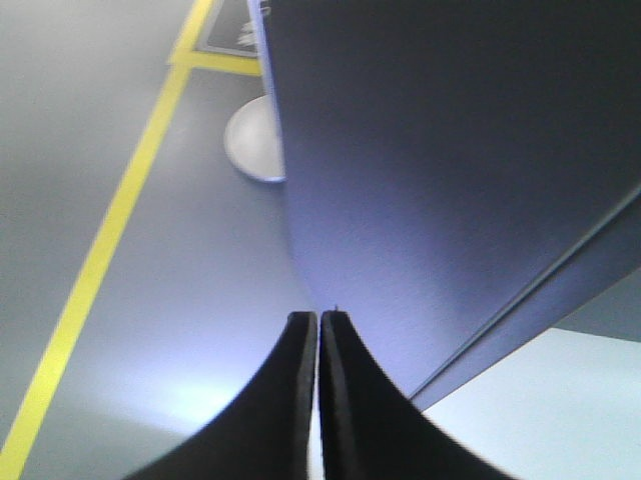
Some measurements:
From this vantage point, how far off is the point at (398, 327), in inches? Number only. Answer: 24.5
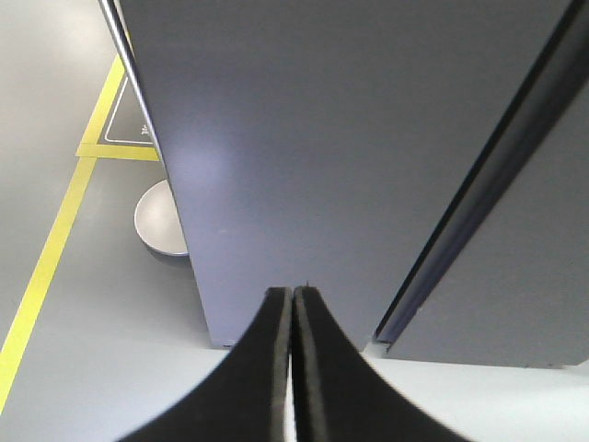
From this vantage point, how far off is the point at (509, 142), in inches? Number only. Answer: 21.2
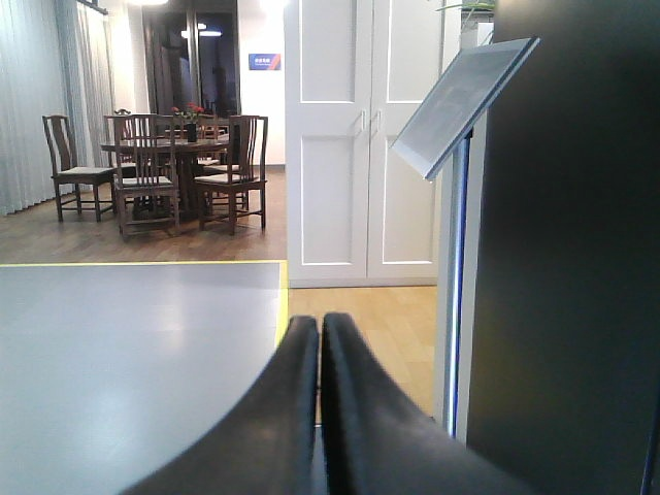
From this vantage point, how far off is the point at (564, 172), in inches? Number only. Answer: 31.7
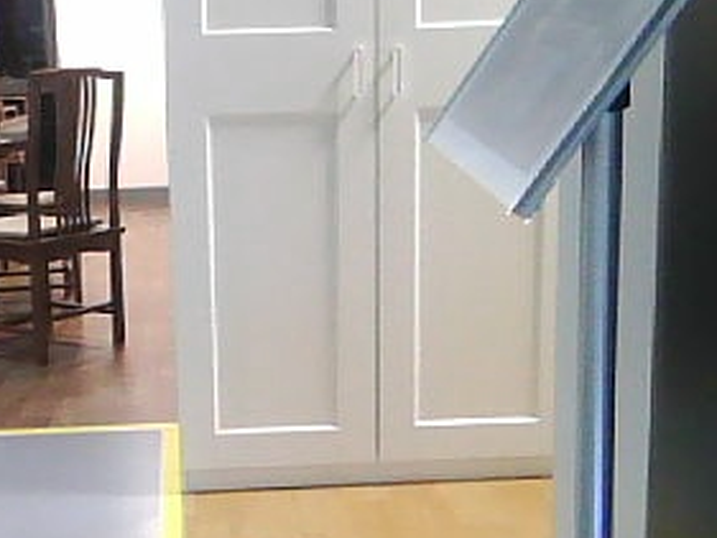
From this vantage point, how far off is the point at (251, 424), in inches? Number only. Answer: 116.0
